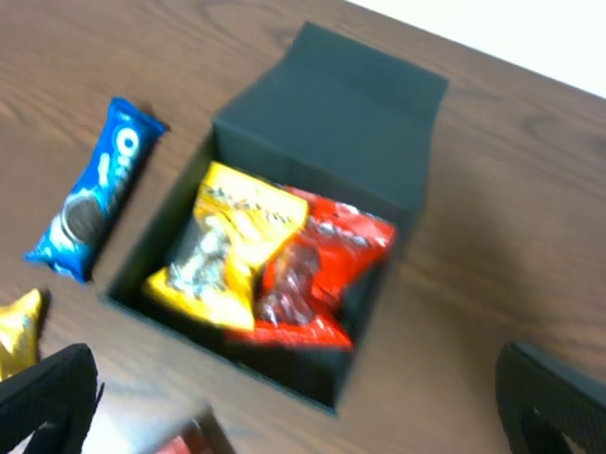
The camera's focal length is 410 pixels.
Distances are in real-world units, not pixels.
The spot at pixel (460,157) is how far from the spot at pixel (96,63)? Approximately 44.2 centimetres.
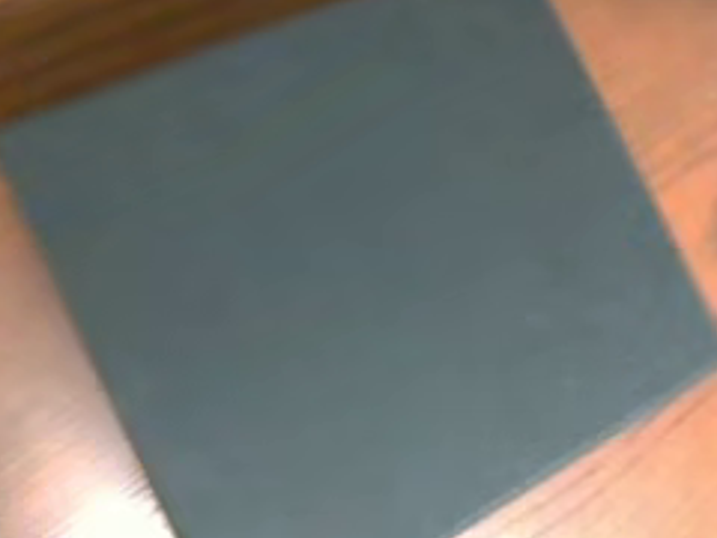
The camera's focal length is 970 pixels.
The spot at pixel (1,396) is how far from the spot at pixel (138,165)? Approximately 12.8 centimetres.
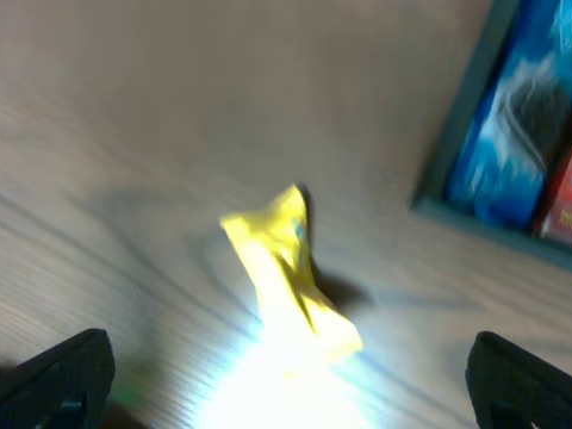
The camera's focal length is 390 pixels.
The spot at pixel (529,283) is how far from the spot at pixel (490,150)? Approximately 12.7 centimetres.
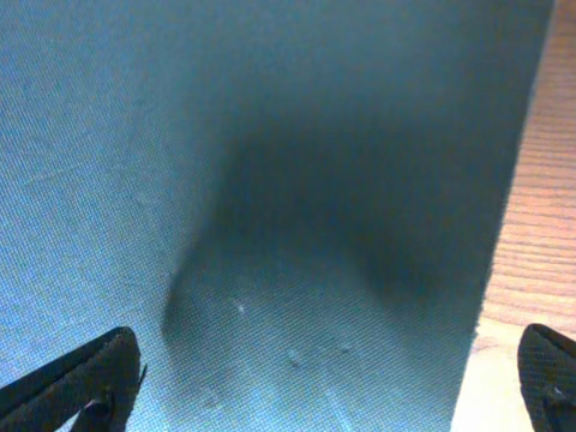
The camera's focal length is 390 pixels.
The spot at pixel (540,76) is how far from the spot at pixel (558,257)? Approximately 9.9 centimetres.
